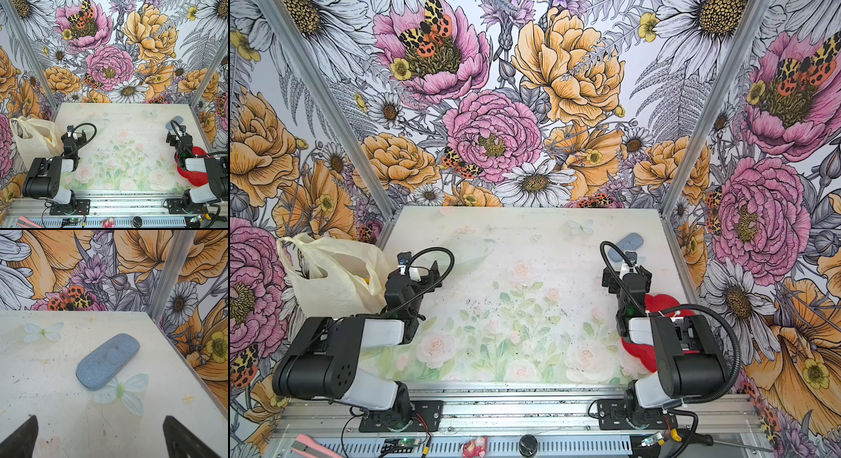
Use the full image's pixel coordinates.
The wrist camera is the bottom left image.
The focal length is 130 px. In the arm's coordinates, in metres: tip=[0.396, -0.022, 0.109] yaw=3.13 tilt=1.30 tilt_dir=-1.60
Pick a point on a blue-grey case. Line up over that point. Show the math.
Blue-grey case: at (108, 363)
Where the gripper would land: (94, 456)
Gap right in the image ≈ 0.020 m
Gap up in the image ≈ 0.120 m
Image right, in the arm's axes = (cos(yaw), sin(yaw)) = (cos(3.13), sin(3.13)) = (-1.000, 0.012)
Image up, in the arm's axes = (-sin(yaw), cos(yaw)) = (-0.012, -1.000)
Move = gap right · image right + gap up · image up = 0.020 · (-1.000, 0.012) + 0.120 · (-0.012, -1.000) = (-0.021, -0.120) m
Goal = tip + move = (0.396, -0.022) + (-0.021, -0.120) = (0.375, -0.142) m
Length of the move = √((-0.021)² + (-0.120)²) = 0.122 m
Lined up already (within 0.02 m)? 0.122 ≥ 0.02, so no
